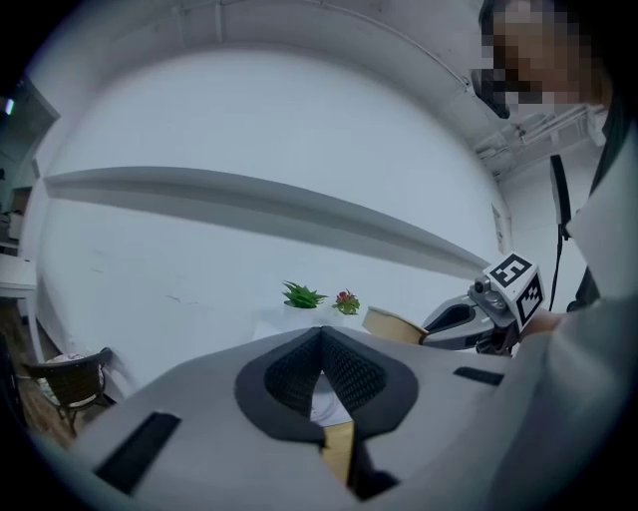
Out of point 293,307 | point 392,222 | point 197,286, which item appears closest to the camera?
point 293,307

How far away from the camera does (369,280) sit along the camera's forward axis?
728 millimetres

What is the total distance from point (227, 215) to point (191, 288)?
337 mm

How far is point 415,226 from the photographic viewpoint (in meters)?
0.638

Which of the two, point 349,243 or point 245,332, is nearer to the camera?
point 245,332

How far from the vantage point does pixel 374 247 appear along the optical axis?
75.3cm

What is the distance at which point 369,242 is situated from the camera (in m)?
0.746

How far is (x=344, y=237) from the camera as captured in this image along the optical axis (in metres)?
0.706

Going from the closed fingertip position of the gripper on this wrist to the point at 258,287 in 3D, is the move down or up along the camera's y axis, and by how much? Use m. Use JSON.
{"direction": "down", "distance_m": 0.078}

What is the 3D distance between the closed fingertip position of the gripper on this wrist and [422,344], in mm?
169

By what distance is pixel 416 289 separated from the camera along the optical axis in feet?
2.725

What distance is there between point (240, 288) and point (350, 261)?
49.4 cm

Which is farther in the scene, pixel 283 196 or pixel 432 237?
pixel 432 237

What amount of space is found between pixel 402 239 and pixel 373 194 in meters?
0.383

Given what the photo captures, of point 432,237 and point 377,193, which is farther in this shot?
point 432,237

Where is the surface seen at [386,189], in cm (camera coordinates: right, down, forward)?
(29.3, -29.7, 61.0)

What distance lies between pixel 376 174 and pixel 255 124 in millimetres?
559

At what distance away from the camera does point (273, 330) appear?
1.479 feet

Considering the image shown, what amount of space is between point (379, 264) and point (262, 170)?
0.679 metres

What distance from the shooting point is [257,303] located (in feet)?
1.855

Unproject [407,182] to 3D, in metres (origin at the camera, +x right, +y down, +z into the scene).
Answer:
(0.441, -0.375, 0.664)

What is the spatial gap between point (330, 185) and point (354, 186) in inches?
4.07

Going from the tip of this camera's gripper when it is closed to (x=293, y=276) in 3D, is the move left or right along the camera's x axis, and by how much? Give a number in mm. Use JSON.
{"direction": "left", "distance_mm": 122}

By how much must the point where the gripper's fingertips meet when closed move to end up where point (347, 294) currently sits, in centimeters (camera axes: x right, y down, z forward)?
(9.9, 10.6, 47.9)

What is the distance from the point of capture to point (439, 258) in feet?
3.041

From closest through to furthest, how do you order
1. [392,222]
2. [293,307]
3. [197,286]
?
[293,307] → [197,286] → [392,222]

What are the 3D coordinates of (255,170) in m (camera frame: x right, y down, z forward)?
(-0.224, -0.295, 0.456)
